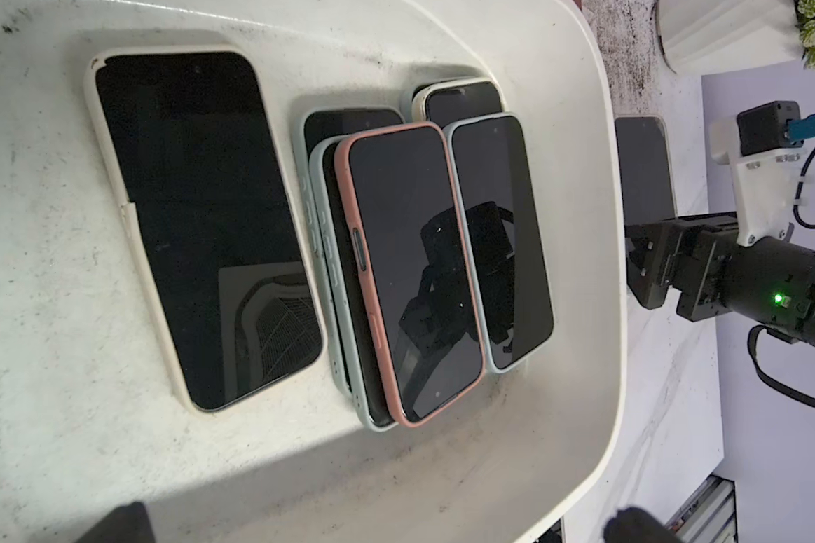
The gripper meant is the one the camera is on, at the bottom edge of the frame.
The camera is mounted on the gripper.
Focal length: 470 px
| the pink-cased phone at (392, 130) offset left or right of the fingertips (cm; use signs: + is right) | 0.4 |
| wrist cam up-down from the gripper axis to the pink-cased phone at (392, 130) (cm; count down as positive) | -3.4 |
